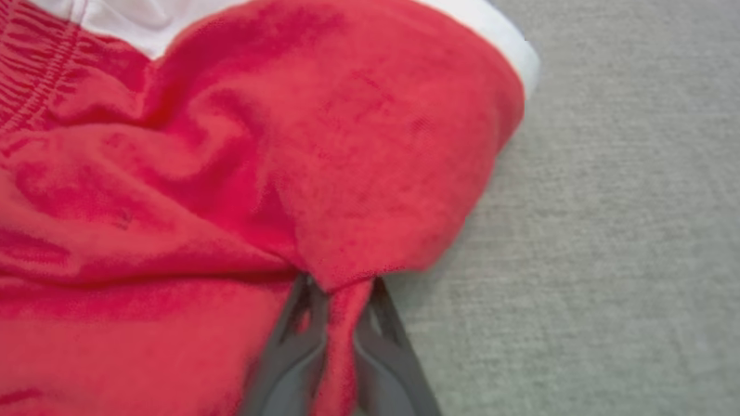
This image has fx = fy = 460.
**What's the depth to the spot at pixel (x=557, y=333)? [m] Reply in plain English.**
0.119 metres or so.

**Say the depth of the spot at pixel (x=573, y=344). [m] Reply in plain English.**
Depth: 0.117 metres.

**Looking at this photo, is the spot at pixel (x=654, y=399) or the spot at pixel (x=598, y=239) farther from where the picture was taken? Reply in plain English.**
The spot at pixel (x=598, y=239) is the farther one.

